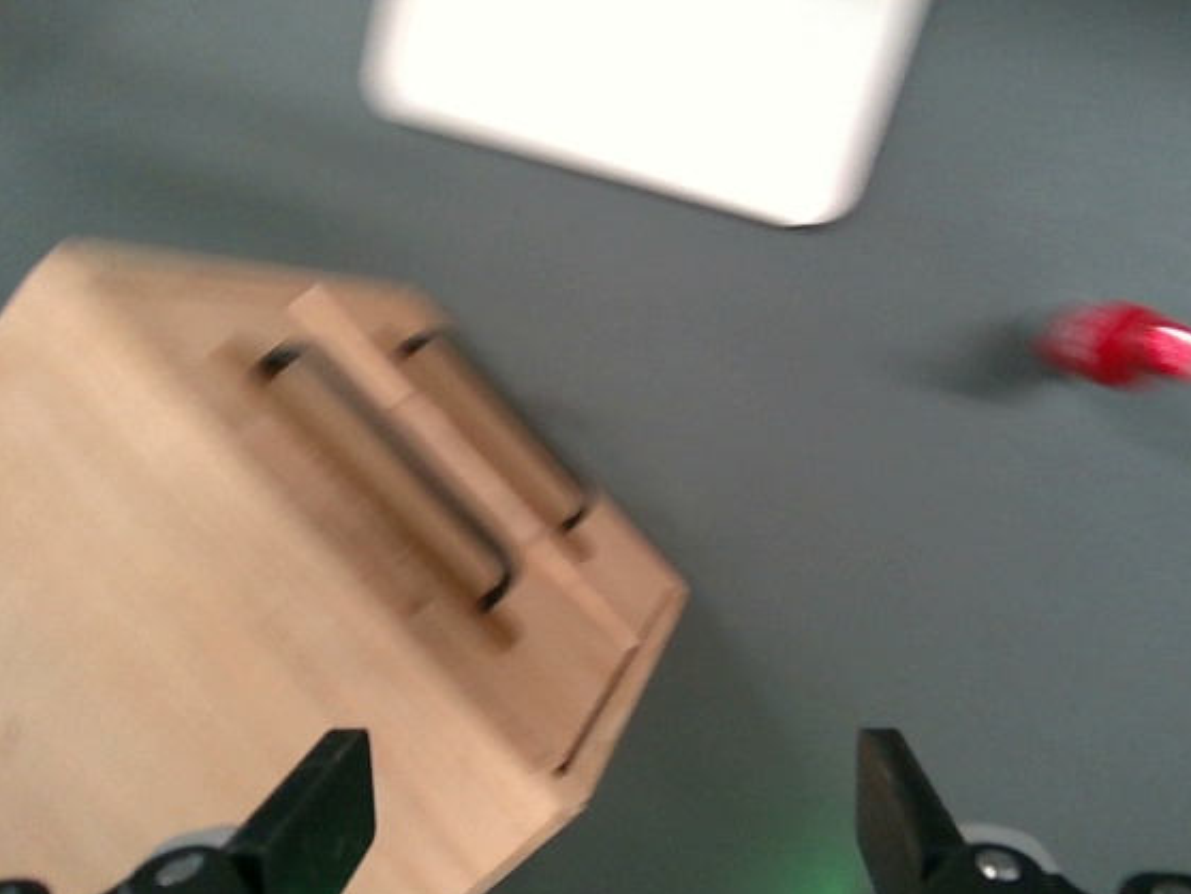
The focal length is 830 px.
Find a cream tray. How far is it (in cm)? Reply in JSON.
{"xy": [648, 54], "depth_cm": 61.0}
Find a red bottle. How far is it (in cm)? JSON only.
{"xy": [1127, 349], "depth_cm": 49.5}
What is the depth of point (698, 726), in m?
0.69
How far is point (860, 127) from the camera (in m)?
0.59
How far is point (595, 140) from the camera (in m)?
0.63
